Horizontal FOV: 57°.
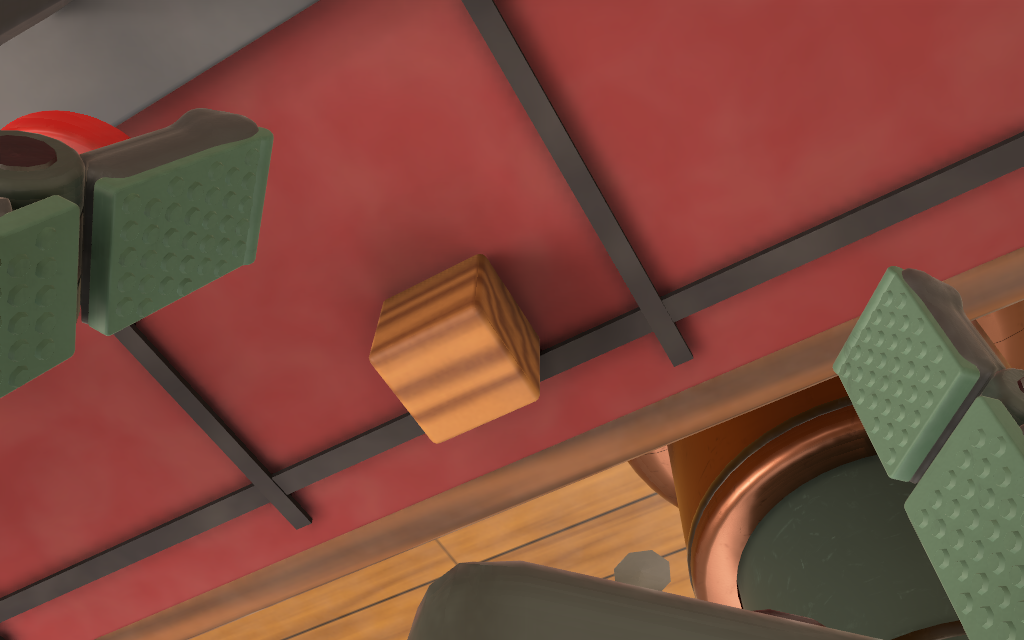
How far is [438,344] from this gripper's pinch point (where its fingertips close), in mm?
187

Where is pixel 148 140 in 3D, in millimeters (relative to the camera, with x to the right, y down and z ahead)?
(-52, -26, 135)

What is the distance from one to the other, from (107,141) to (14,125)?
1.4cm

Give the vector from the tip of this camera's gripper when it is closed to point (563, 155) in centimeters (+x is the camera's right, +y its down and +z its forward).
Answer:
(1.7, -4.6, 17.9)

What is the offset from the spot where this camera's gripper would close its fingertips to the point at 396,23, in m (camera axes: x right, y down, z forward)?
(-0.043, -0.089, 0.161)

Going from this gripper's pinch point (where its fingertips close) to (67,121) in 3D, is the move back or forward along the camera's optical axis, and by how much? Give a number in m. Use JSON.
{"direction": "back", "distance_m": 0.024}

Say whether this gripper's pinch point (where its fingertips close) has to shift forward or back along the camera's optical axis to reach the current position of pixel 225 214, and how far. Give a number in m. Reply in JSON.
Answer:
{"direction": "back", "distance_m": 0.024}

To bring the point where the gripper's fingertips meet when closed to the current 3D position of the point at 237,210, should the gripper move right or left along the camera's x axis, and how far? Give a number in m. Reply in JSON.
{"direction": "left", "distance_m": 0.046}

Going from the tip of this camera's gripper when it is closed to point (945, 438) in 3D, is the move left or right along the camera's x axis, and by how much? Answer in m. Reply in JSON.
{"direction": "right", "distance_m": 0.069}

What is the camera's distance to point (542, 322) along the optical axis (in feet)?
1.304

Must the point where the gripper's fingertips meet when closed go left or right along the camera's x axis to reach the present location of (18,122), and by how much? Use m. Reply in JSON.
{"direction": "left", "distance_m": 0.080}

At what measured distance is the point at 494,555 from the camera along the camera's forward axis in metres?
1.550

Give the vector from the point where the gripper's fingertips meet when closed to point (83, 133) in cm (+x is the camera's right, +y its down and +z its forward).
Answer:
(-6.9, -1.3, -2.5)

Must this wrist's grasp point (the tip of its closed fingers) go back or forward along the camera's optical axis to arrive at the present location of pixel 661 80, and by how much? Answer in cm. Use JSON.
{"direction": "forward", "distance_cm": 17.0}

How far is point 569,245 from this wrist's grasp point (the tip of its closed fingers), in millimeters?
208

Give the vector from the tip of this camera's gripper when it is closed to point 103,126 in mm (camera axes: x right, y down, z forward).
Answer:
(-68, -15, -21)

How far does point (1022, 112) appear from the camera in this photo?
1.131 feet

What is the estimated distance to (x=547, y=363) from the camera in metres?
0.403
